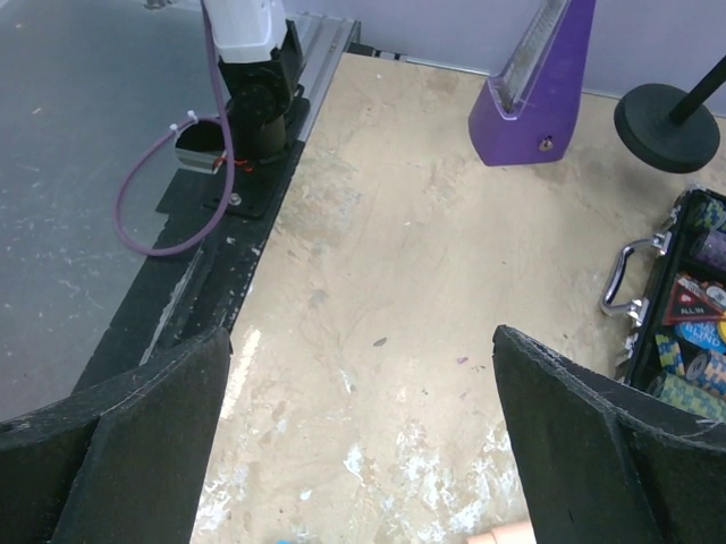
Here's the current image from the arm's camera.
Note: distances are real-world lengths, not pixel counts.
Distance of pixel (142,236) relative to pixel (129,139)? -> The real-world distance between pixel (129,139) and pixel (142,236) is approximately 15.1 centimeters.
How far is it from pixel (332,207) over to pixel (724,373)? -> distance from pixel (332,207) to pixel (724,373) is roughly 40.4 centimeters
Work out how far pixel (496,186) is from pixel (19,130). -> Going straight from pixel (496,186) to pixel (19,130) covers 57.8 centimeters.
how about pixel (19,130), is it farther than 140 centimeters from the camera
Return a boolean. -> False
